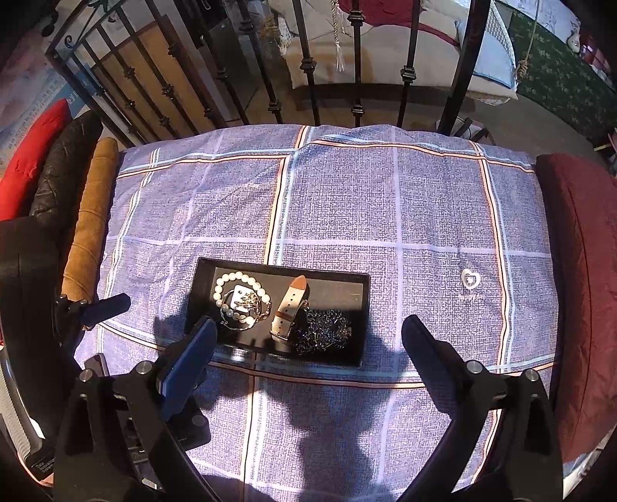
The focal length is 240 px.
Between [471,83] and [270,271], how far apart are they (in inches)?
41.96

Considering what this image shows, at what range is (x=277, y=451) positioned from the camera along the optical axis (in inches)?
8.08

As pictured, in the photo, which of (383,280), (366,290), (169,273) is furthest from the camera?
(169,273)

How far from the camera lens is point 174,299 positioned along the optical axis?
29.0 cm

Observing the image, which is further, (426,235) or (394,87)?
(394,87)

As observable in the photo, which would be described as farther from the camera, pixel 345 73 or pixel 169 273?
pixel 345 73

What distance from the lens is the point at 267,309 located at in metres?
0.272

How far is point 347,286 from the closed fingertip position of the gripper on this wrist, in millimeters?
151

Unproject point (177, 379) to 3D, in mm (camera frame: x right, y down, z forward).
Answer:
(-49, 49, 71)

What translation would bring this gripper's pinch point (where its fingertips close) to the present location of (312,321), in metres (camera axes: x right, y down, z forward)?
(0.004, 0.045, 0.130)

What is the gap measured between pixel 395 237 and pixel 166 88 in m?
0.762

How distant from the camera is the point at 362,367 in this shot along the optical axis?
0.237 meters

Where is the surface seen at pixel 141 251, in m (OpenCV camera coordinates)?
(-0.279, 0.002, 0.328)

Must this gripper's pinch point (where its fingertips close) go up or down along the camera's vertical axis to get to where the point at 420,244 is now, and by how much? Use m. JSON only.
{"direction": "up", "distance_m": 0.044}

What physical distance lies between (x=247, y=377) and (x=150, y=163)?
449 millimetres

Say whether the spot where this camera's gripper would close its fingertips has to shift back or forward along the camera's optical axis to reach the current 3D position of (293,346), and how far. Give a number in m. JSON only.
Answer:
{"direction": "forward", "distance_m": 0.126}

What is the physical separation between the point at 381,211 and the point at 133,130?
1.064 meters

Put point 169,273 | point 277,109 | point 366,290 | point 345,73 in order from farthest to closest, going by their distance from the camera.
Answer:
point 345,73 → point 277,109 → point 169,273 → point 366,290

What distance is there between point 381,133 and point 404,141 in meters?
0.041

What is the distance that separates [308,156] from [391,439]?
39.0cm

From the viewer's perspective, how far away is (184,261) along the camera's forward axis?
0.312 meters

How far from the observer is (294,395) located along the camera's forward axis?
0.235 m

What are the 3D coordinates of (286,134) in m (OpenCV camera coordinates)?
(-0.036, -0.197, 0.373)

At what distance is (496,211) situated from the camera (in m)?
0.257

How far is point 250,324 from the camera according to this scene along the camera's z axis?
10.57 inches

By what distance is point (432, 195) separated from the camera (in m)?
0.291

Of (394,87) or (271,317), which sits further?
(394,87)
